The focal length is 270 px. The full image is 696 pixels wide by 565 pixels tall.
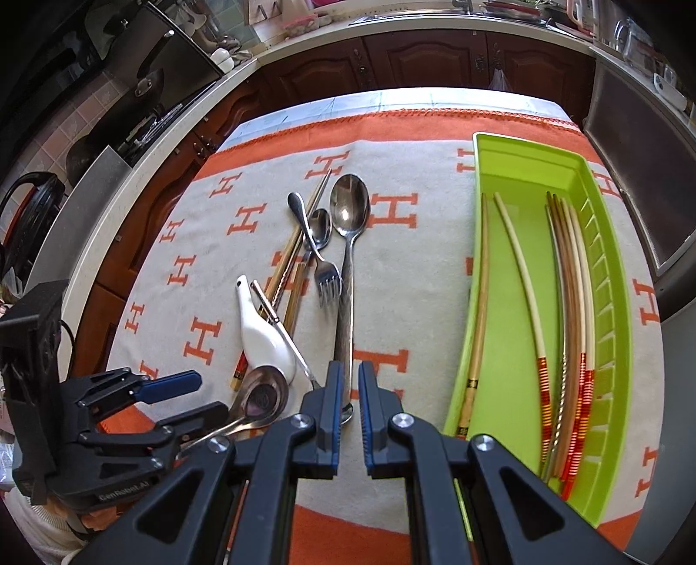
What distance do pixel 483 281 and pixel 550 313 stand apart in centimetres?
5.8

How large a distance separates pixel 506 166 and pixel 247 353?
28.7 centimetres

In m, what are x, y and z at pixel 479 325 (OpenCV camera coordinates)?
(0.087, 0.017, 0.162)

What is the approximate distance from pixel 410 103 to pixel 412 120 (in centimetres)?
7.3

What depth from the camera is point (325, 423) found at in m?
0.077

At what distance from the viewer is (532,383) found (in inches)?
5.46

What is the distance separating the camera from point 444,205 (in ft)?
0.718

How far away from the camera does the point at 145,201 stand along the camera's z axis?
0.387m

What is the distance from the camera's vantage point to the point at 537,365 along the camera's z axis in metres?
0.142

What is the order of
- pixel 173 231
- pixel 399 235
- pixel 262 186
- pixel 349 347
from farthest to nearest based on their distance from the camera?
pixel 173 231, pixel 262 186, pixel 399 235, pixel 349 347

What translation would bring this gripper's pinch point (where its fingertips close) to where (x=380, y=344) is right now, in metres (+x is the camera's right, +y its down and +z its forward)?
(0.021, -0.005, 0.055)

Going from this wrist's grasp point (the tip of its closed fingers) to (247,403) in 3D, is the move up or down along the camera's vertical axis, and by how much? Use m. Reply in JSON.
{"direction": "down", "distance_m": 0.042}

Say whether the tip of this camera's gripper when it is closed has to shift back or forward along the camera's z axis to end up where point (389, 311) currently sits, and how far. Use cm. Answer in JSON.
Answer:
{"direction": "forward", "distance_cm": 6.3}

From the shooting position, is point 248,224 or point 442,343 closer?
point 442,343

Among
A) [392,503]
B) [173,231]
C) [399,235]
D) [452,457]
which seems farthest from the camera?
[173,231]

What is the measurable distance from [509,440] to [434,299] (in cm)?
11.3

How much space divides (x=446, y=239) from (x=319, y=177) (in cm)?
16.6

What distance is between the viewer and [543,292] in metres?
0.160

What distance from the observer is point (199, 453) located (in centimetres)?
5.7

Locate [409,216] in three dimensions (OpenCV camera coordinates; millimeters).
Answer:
(54, -73, 224)

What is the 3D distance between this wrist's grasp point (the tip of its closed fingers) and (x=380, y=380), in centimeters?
5.2

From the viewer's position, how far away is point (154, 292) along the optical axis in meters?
0.294

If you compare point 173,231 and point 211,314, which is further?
point 173,231

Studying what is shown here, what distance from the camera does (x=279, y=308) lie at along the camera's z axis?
0.221m

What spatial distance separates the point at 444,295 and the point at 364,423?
0.131 metres

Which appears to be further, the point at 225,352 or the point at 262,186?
the point at 262,186

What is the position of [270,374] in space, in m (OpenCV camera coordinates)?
(-0.055, 0.053, 0.177)
